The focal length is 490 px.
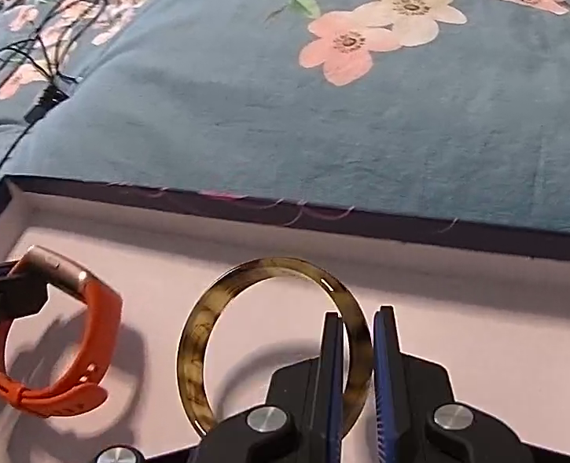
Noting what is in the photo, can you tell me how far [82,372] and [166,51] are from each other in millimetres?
356

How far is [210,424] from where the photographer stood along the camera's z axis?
0.137 metres

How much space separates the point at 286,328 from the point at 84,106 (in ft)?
1.236

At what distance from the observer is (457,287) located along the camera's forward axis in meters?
0.152

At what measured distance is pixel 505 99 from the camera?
0.292m

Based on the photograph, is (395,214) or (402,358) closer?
(402,358)

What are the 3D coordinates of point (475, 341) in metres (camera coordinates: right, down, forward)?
(0.060, 0.036, 0.143)

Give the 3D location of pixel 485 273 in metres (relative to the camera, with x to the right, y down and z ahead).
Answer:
(0.063, 0.014, 0.144)

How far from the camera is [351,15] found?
0.376 m

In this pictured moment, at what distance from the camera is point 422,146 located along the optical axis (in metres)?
0.306

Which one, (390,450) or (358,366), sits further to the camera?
(358,366)

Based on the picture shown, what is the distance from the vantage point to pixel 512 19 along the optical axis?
348mm

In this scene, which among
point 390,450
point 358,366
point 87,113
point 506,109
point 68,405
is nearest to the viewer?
point 390,450

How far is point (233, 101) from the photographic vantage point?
37.4 centimetres

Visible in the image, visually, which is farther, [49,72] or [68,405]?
[49,72]

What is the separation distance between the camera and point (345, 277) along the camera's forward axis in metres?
0.170

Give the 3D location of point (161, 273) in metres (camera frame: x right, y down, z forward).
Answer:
(-0.053, 0.018, 0.200)

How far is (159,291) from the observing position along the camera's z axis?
19.5 centimetres

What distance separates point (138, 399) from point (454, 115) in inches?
10.12

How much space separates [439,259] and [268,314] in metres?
0.063

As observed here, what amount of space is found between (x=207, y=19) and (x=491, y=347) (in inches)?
15.84

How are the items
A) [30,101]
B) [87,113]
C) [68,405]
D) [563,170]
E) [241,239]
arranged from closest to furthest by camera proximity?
[68,405] → [241,239] → [563,170] → [87,113] → [30,101]

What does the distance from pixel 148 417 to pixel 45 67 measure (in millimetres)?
695
